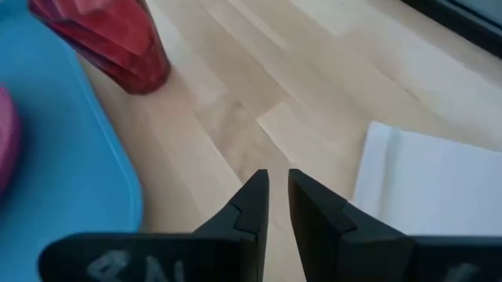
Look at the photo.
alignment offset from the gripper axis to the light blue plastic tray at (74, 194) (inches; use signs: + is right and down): -7, 3
